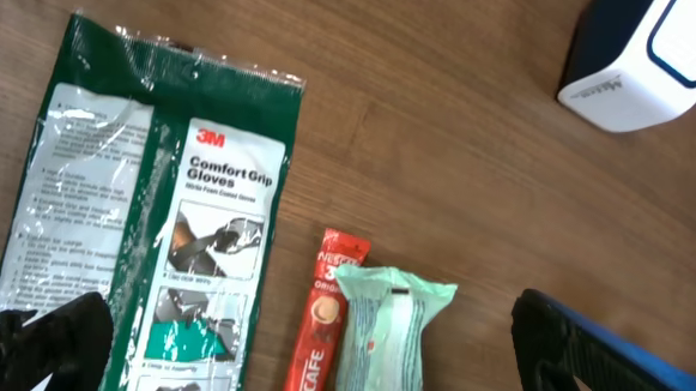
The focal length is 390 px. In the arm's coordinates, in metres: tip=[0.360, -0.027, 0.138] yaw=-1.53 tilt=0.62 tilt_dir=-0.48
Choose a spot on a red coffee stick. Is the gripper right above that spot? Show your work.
Red coffee stick: at (344, 247)
Where the gripper would land: (233, 251)
Error right in the image: about 0.072 m
Error up in the image: about 0.000 m
Image right, in the arm's axes = (cos(yaw), sin(yaw)) = (cos(-1.53), sin(-1.53)) = (0.041, -0.999)
Image up, in the arm's axes = (-sin(yaw), cos(yaw)) = (0.999, 0.041)
Move = error right * image right + error up * image up = 0.072 * (0.041, -0.999) + 0.000 * (0.999, 0.041) = (0.003, -0.072) m
Target = tip + move = (0.360, -0.027) + (0.003, -0.072) = (0.363, -0.099) m
Length of the move = sqrt(0.003^2 + (-0.072)^2) = 0.072 m
Lined up (within 0.02 m)? 0.072 >= 0.02, so no
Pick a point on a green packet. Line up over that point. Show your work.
Green packet: at (161, 150)
Where the gripper would land: (233, 251)
Error right in the image: about -0.041 m
Error up in the image: about 0.056 m
Image right, in the arm's axes = (cos(yaw), sin(yaw)) = (cos(-1.53), sin(-1.53)) = (0.041, -0.999)
Image up, in the arm's axes = (-sin(yaw), cos(yaw)) = (0.999, 0.041)
Move = error right * image right + error up * image up = -0.041 * (0.041, -0.999) + 0.056 * (0.999, 0.041) = (0.054, 0.043) m
Target = tip + move = (0.360, -0.027) + (0.054, 0.043) = (0.414, 0.016) m
Length of the move = sqrt(0.054^2 + 0.043^2) = 0.069 m
Lined up to begin with (within 0.02 m)? 0.069 >= 0.02, so no
